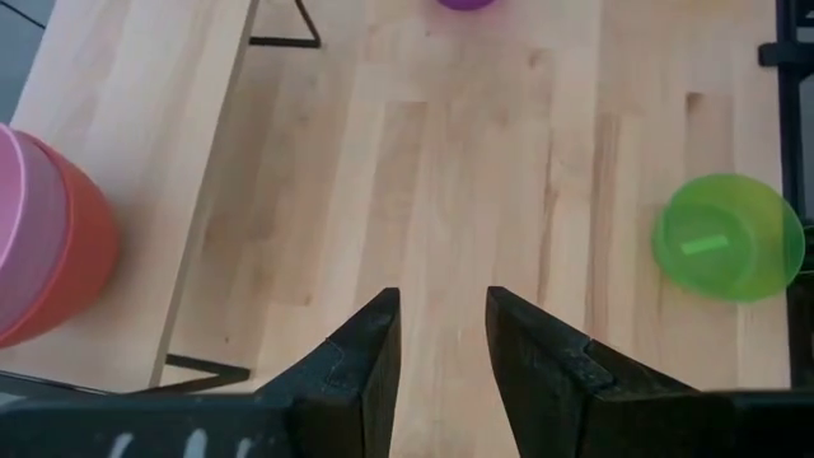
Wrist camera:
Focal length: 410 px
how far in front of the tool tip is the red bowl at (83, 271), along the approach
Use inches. Roughly 5.5 inches ahead of the tips.
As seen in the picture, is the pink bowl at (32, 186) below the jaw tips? No.
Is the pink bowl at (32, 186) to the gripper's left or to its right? Going by the photo, left.
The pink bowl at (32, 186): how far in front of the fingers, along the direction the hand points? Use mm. About 131 millimetres, forward only.
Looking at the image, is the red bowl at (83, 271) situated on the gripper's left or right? Going by the photo, left.
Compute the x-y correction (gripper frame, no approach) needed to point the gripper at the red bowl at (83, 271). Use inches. The gripper should go 8.7 inches left and 2.3 inches down.
